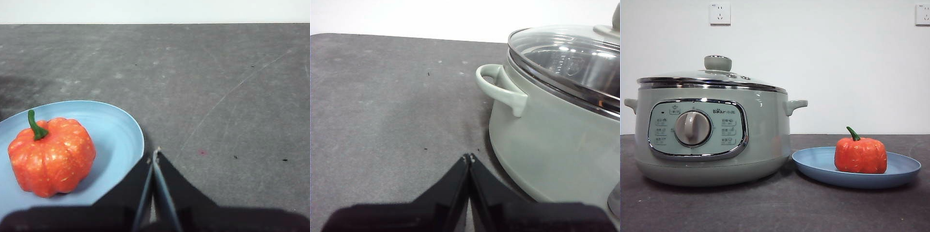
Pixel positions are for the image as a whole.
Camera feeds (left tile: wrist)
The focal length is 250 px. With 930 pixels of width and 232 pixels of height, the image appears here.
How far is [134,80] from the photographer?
451mm

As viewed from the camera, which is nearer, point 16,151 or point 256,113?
point 16,151

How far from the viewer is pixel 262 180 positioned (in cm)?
26.2

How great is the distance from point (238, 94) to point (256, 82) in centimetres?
5.4

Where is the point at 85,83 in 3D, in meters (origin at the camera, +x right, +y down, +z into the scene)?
(-0.125, -0.060, 0.452)

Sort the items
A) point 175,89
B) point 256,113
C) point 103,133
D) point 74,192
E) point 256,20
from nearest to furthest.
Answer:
point 74,192, point 103,133, point 256,113, point 175,89, point 256,20

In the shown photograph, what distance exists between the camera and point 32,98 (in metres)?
0.415

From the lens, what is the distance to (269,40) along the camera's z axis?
0.581 m

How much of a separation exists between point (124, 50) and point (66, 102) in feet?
0.848

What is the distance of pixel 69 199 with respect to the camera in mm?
253

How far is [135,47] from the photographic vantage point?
58.4 cm

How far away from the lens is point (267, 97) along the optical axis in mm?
386

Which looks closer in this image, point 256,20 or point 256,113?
point 256,113

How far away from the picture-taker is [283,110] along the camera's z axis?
0.357m

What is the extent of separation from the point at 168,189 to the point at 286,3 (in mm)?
737

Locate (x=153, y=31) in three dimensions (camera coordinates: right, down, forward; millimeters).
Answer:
(-5, -231, 678)

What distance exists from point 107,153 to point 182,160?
0.291ft
